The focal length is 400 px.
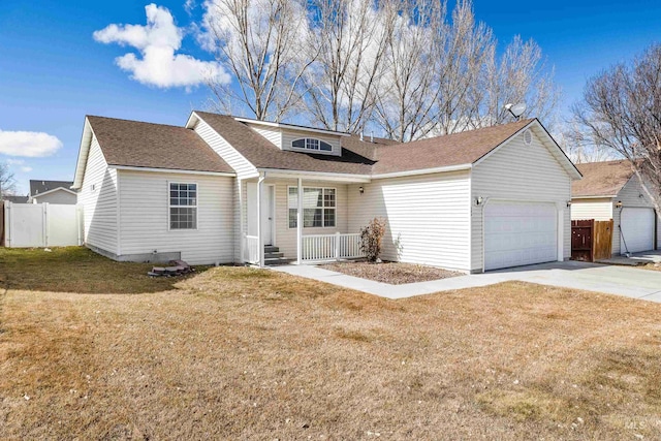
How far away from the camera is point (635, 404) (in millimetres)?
3811

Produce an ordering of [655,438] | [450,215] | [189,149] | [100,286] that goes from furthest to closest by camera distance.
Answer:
[189,149], [450,215], [100,286], [655,438]

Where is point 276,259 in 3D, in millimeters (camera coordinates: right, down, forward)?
(-1747, 1264, 12805)

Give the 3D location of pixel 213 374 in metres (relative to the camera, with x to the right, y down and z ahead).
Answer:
(-1.26, 1.65, 4.26)

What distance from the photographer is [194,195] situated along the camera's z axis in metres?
12.8

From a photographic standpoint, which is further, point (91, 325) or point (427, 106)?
point (427, 106)

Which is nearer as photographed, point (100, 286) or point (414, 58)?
point (100, 286)

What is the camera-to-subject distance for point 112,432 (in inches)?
123

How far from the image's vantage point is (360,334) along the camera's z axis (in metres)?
5.78

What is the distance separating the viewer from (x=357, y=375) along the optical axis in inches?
171

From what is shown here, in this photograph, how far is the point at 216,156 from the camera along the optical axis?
46.3 ft

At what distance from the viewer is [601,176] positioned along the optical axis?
19.1 meters

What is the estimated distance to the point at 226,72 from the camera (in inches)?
973

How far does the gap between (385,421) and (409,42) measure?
2608cm

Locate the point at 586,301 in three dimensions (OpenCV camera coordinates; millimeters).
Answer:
(5210, 1642, 8102)

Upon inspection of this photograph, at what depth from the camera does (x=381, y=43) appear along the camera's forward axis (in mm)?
25172

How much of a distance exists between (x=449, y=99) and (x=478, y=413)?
2612 cm

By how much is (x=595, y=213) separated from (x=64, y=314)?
2011cm

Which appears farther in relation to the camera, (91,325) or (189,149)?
(189,149)

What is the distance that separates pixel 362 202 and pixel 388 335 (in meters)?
9.47

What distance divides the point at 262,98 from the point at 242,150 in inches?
504

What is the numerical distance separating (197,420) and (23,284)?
7305 millimetres

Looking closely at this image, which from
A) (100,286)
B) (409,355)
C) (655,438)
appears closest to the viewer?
(655,438)
